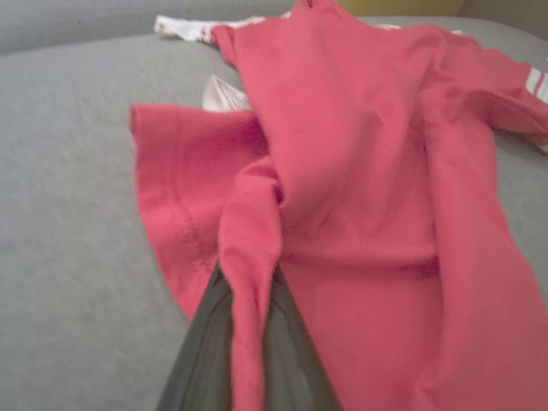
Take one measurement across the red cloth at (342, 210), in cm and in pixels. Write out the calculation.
Physical size ~ 15.9 cm
Edges: (143, 222), (498, 201)
Apparent size = sqrt((498 - 143)**2 + (222 - 201)**2) = 356 px
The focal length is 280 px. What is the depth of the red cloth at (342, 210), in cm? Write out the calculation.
Distance = focal length * physical size / apparent size = 280 * 15.9 / 356 = 12.5 cm
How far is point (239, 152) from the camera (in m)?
0.130
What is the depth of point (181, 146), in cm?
11.8
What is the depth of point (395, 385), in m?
0.087
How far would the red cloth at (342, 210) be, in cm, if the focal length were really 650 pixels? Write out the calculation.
Distance = focal length * physical size / apparent size = 650 * 15.9 / 356 = 29.0 cm
